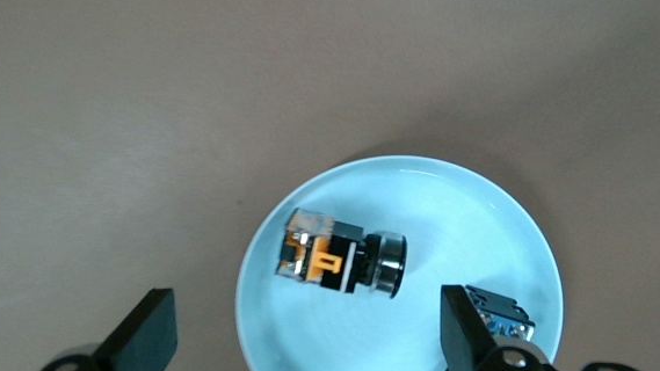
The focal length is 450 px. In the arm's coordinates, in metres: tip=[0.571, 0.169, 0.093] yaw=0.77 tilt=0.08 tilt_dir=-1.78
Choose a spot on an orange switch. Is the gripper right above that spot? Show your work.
Orange switch: at (338, 263)
Going straight down, the gripper lands at: (331, 216)
Error right in the picture ≈ 0.005 m
Error up in the picture ≈ -0.018 m
Picture right, in the arm's axes = (cos(yaw), sin(yaw)) = (cos(0.77), sin(0.77)) = (0.718, 0.696)
Picture up, in the arm's axes = (-sin(yaw), cos(yaw)) = (-0.696, 0.718)
Move = error right * picture right + error up * picture up = 0.005 * (0.718, 0.696) + (-0.018) * (-0.696, 0.718) = (0.016, -0.009) m
Goal = tip + move = (0.571, 0.169) + (0.016, -0.009) = (0.587, 0.160) m
Distance to move = sqrt(0.016^2 + (-0.009)^2) = 0.018 m
Lined up (within 0.02 m)? 0.018 < 0.02, so yes
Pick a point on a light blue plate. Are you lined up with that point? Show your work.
Light blue plate: at (508, 226)
Going straight down, the gripper lands at: (331, 216)
Error right in the picture ≈ 0.101 m
Error up in the picture ≈ -0.010 m
Picture right, in the arm's axes = (cos(yaw), sin(yaw)) = (cos(0.77), sin(0.77)) = (0.718, 0.696)
Picture up, in the arm's axes = (-sin(yaw), cos(yaw)) = (-0.696, 0.718)
Move = error right * picture right + error up * picture up = 0.101 * (0.718, 0.696) + (-0.010) * (-0.696, 0.718) = (0.079, 0.063) m
Goal = tip + move = (0.571, 0.169) + (0.079, 0.063) = (0.650, 0.232) m
Distance to move = sqrt(0.079^2 + 0.063^2) = 0.101 m
Lined up (within 0.02 m)? 0.101 >= 0.02, so no
